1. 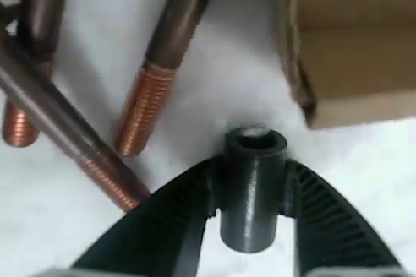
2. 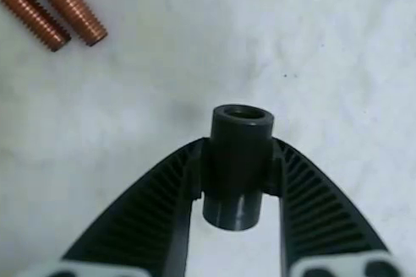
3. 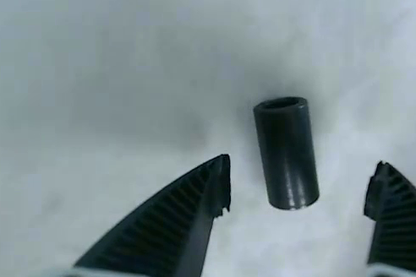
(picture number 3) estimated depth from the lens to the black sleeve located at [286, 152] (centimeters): 12.3
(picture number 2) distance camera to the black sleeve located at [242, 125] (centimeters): 11.6
